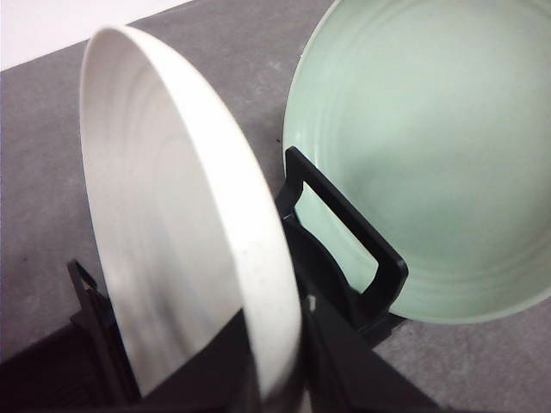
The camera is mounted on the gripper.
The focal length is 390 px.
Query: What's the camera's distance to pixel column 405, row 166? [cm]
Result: Roughly 25.1 cm from the viewpoint.
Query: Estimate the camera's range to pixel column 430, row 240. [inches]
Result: I'd say 9.3 in.
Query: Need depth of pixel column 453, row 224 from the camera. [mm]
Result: Roughly 229 mm.
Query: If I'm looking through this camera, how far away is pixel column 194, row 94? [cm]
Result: Roughly 9.4 cm.
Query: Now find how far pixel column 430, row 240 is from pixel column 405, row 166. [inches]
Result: Approximately 2.0 in.
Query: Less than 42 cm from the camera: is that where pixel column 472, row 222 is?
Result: yep
